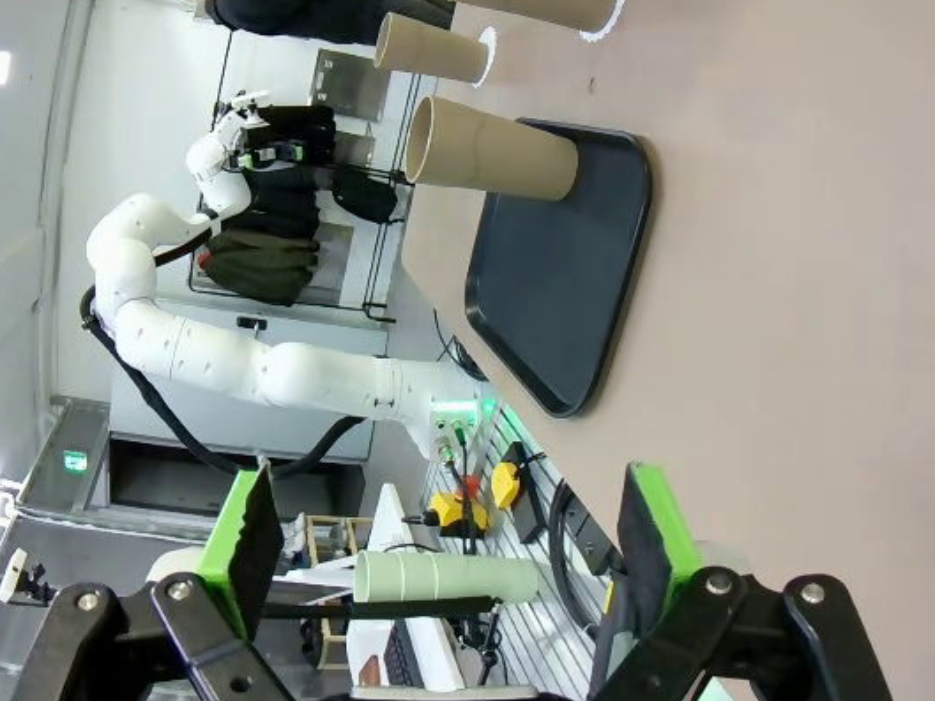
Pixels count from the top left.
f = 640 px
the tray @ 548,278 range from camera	0.648 meters
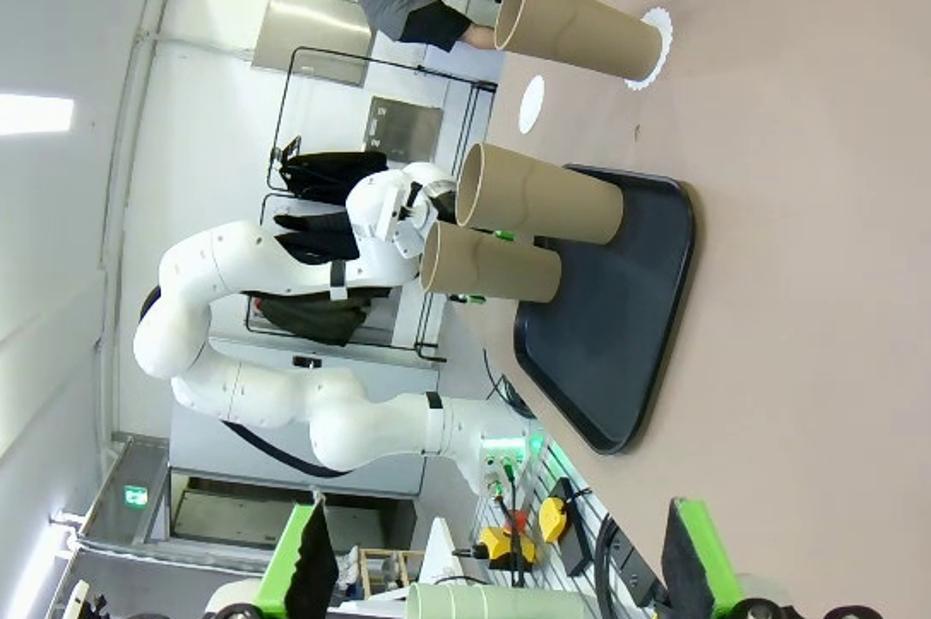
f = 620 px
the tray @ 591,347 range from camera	0.651 meters
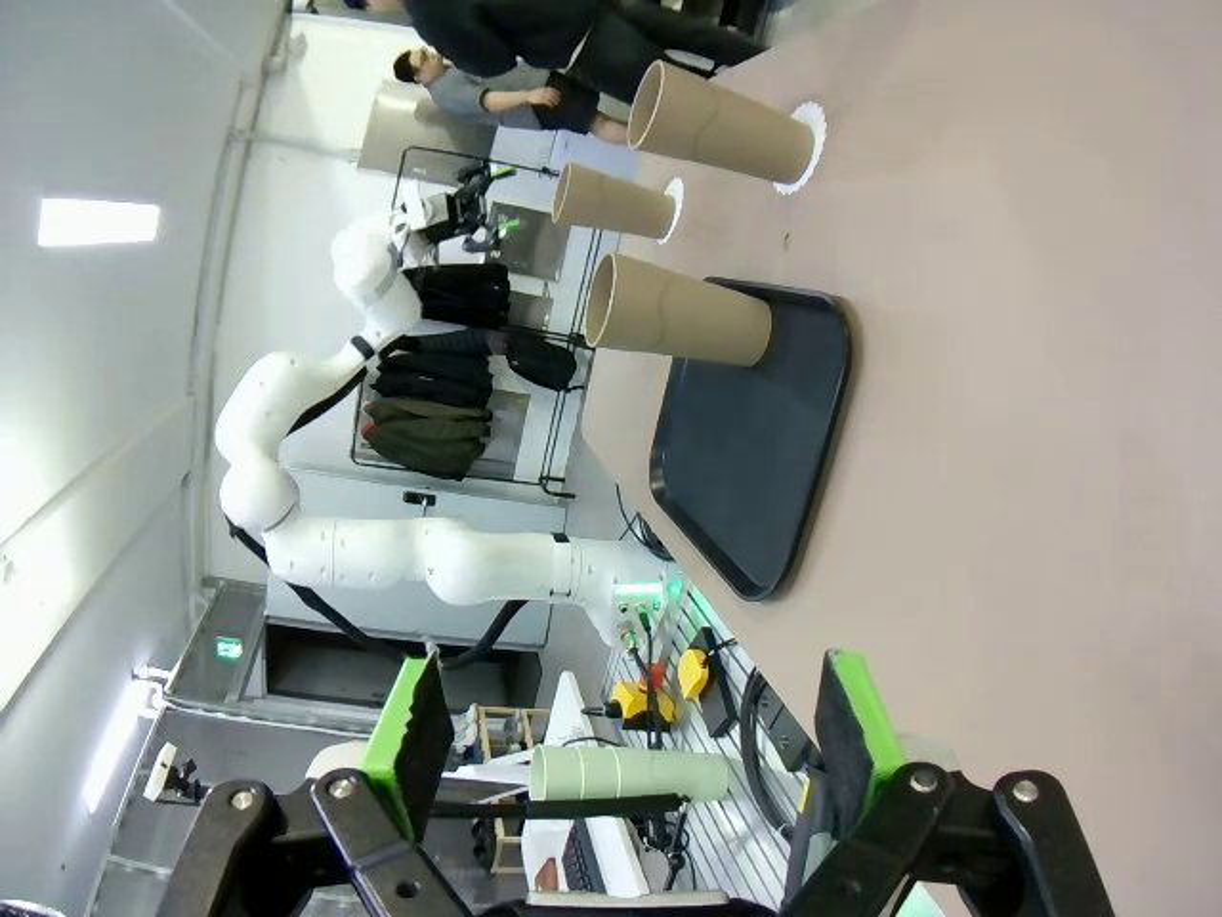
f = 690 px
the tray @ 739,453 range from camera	0.648 meters
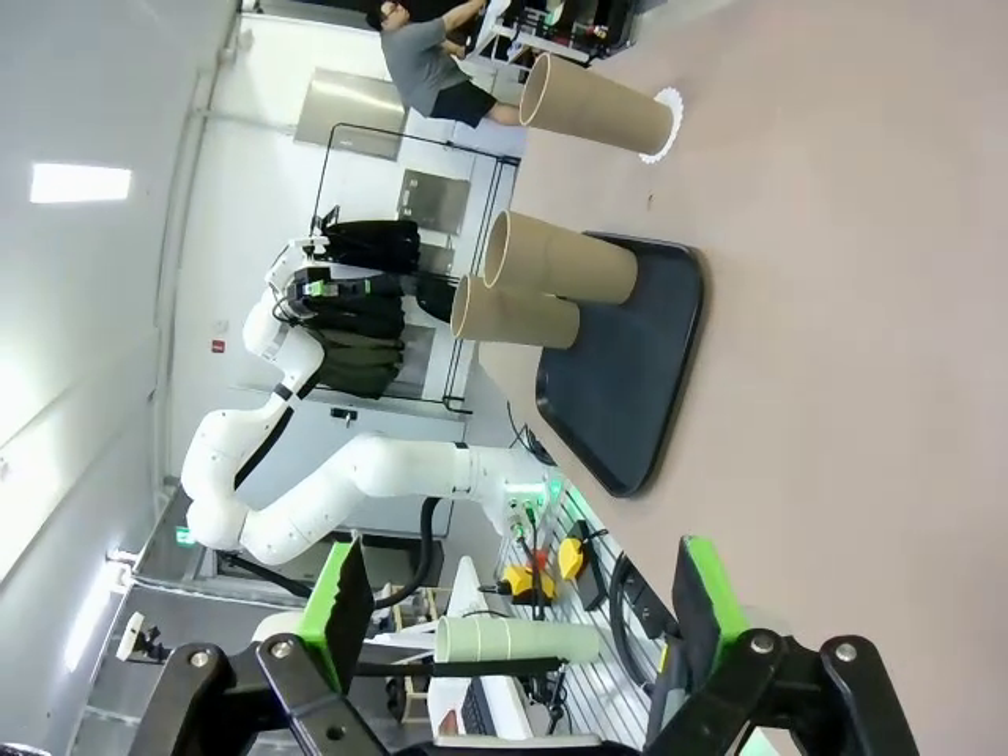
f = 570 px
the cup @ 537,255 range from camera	0.570 meters
